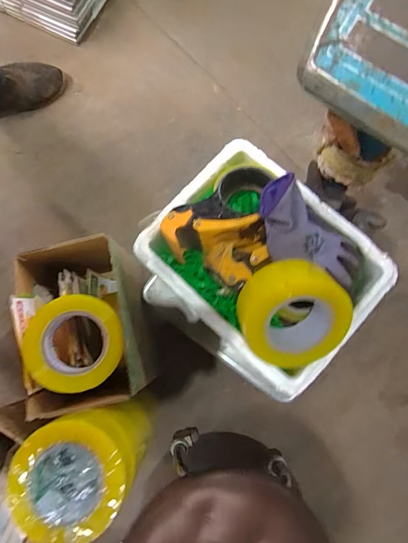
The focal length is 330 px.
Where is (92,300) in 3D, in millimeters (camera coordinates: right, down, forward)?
(-152, 40, 452)

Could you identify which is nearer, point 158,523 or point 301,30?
point 158,523

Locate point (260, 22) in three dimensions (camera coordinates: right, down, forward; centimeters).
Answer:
(13.8, -60.7, 80.8)

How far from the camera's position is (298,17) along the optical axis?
2.580ft

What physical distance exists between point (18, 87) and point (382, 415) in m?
1.019

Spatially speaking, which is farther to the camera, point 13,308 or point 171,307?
point 171,307

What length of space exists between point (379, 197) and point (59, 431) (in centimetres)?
74.5

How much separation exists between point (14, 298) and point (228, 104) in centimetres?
61.6

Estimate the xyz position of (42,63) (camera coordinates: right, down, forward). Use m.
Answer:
(-0.373, -0.480, 0.762)

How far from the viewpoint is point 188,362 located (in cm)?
68.1

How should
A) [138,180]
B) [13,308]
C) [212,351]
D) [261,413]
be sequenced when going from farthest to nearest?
1. [138,180]
2. [261,413]
3. [212,351]
4. [13,308]

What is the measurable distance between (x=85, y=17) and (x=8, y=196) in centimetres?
45.4

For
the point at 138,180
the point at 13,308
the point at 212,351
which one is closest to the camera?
the point at 13,308

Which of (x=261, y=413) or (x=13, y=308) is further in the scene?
(x=261, y=413)

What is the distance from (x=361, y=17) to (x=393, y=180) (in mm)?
510

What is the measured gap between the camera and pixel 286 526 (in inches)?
17.96

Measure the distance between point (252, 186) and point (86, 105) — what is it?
0.535 m

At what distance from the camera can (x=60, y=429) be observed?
1.242ft

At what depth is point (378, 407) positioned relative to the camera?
0.651 meters

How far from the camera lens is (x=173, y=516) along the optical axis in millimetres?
457

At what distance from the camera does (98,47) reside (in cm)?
80.6

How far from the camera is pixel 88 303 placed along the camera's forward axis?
45.1 centimetres

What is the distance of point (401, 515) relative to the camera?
590 millimetres
